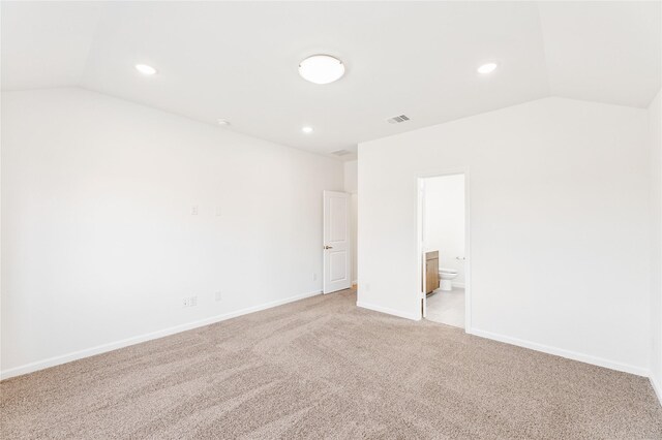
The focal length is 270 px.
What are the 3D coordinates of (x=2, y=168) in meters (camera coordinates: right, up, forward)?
(-2.95, 0.46, 2.47)

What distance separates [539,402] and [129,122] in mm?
4794

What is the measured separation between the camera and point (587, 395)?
2211 mm

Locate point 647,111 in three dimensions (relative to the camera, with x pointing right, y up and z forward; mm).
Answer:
(2874, 993, 2498)

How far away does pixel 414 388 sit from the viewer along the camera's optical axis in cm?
231

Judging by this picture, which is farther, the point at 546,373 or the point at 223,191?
the point at 223,191

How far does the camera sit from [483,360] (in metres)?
2.77

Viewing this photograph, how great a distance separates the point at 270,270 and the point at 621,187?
14.4ft

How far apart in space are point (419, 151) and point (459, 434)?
328 centimetres

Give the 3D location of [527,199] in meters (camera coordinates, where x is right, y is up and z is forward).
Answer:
(2.20, 0.23, 3.08)

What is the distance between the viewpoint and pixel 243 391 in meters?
2.27

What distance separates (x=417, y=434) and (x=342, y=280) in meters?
3.95

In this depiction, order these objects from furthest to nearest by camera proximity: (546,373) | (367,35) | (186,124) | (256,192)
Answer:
(256,192) > (186,124) > (546,373) > (367,35)

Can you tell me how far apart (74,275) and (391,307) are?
12.9ft

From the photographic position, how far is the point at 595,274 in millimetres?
2691

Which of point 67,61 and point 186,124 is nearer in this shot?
point 67,61

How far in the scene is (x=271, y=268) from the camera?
4.62 metres

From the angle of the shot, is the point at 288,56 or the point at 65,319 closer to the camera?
the point at 288,56

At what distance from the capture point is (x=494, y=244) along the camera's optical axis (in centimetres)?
329

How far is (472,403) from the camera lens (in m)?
2.11

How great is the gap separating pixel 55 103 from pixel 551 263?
533cm

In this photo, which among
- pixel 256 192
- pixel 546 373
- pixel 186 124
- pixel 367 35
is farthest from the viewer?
pixel 256 192

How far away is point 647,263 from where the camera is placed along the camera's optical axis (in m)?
2.48
